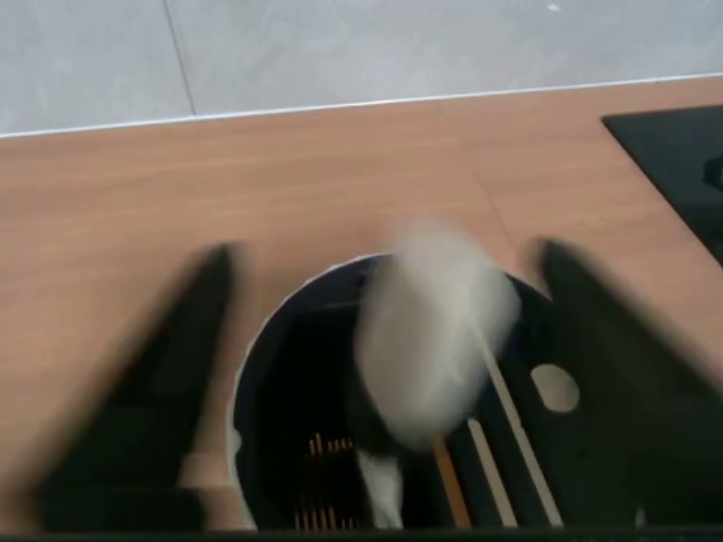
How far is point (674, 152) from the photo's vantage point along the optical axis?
1.897ft

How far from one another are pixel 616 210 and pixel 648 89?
28.7 cm

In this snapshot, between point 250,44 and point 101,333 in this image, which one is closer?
point 101,333

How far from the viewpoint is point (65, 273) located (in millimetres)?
404

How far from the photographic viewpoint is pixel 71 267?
40.8 centimetres

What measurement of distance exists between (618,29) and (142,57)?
1.845 ft

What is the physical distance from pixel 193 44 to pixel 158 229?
0.214 m

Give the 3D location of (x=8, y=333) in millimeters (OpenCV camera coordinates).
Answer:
(-273, 48, 363)

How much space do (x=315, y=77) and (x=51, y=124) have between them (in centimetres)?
30.8

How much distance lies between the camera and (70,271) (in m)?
0.406

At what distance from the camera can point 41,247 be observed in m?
0.421

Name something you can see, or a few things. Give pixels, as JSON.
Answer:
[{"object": "white utensil", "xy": [437, 339]}]

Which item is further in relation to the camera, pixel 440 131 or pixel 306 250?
pixel 440 131

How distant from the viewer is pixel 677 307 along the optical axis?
0.429 m

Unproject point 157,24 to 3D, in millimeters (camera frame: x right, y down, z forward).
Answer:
(-208, -251, 487)

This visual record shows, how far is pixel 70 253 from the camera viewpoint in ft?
1.372

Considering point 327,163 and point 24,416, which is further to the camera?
point 327,163

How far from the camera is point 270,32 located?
516 mm
